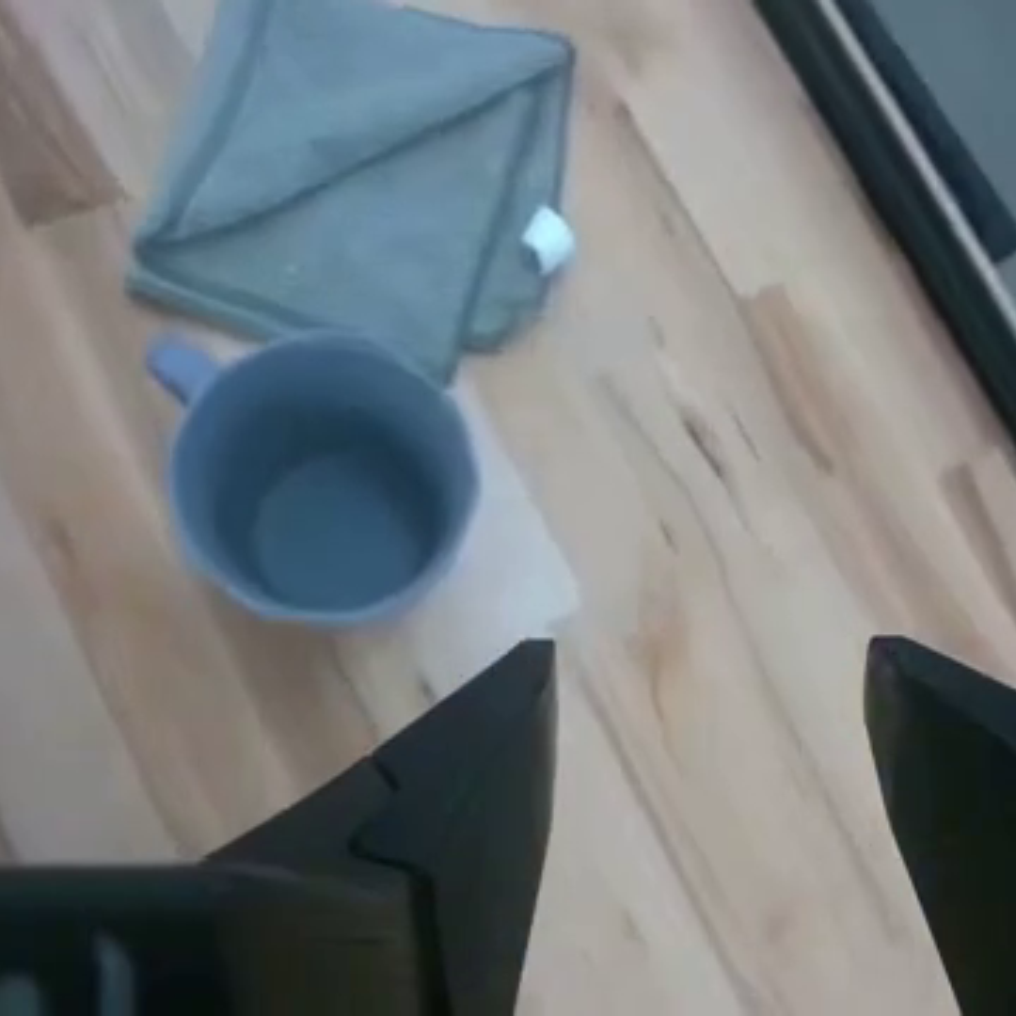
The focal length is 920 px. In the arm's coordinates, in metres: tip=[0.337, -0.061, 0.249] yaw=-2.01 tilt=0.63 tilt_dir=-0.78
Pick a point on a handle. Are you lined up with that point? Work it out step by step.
Handle: at (179, 365)
Where the gripper would land if lowered vertically: (487, 709)
Offset right in the picture ≈ -0.108 m
Offset up in the picture ≈ 0.103 m
Picture right, in the arm's axes = (cos(yaw), sin(yaw)) = (cos(-2.01), sin(-2.01)) = (-0.425, -0.905)
Picture up, in the arm's axes = (-sin(yaw), cos(yaw)) = (0.905, -0.425)
Move = offset right × picture right + offset up × picture up = -0.108 × (-0.425, -0.905) + 0.103 × (0.905, -0.425) = (0.139, 0.054) m
Target = tip + move = (0.337, -0.061) + (0.139, 0.054) = (0.476, -0.007) m
Distance to move = √(0.139² + 0.054²) = 0.149 m
Lined up (within 0.02 m)? 0.149 ≥ 0.02, so no
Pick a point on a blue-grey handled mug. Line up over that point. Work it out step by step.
Blue-grey handled mug: at (323, 464)
Where the gripper would land if lowered vertically: (487, 709)
Offset right in the picture ≈ -0.069 m
Offset up in the picture ≈ 0.095 m
Picture right, in the arm's axes = (cos(yaw), sin(yaw)) = (cos(-2.01), sin(-2.01)) = (-0.425, -0.905)
Picture up, in the arm's axes = (-sin(yaw), cos(yaw)) = (0.905, -0.425)
Move = offset right × picture right + offset up × picture up = -0.069 × (-0.425, -0.905) + 0.095 × (0.905, -0.425) = (0.115, 0.022) m
Target = tip + move = (0.337, -0.061) + (0.115, 0.022) = (0.452, -0.039) m
Distance to move = √(0.115² + 0.022²) = 0.117 m
Lined up already (within 0.02 m)? 0.117 ≥ 0.02, so no
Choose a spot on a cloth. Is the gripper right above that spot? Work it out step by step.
Cloth: at (359, 173)
Where the gripper would land if lowered vertically: (487, 709)
Offset right in the picture ≈ -0.064 m
Offset up in the picture ≈ 0.221 m
Picture right, in the arm's axes = (cos(yaw), sin(yaw)) = (cos(-2.01), sin(-2.01)) = (-0.425, -0.905)
Picture up, in the arm's axes = (-sin(yaw), cos(yaw)) = (0.905, -0.425)
Move = offset right × picture right + offset up × picture up = -0.064 × (-0.425, -0.905) + 0.221 × (0.905, -0.425) = (0.227, -0.036) m
Target = tip + move = (0.337, -0.061) + (0.227, -0.036) = (0.564, -0.097) m
Distance to move = √(0.227² + (-0.036)²) = 0.230 m
Lined up (within 0.02 m)? 0.230 ≥ 0.02, so no
